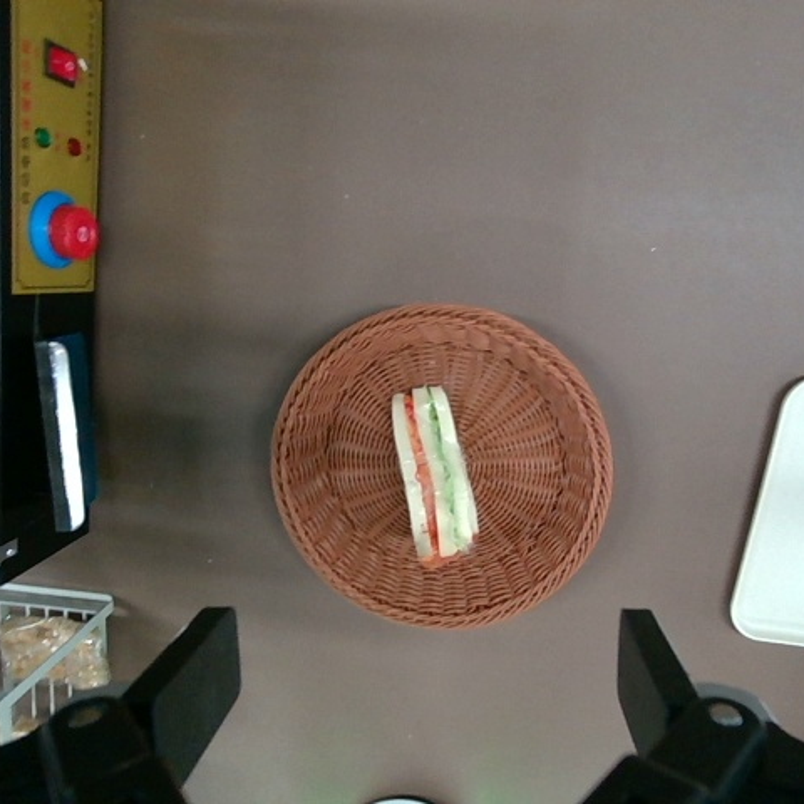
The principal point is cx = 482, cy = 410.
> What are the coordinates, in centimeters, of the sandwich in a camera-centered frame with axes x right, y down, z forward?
(-4.0, 5.1, 52.2)
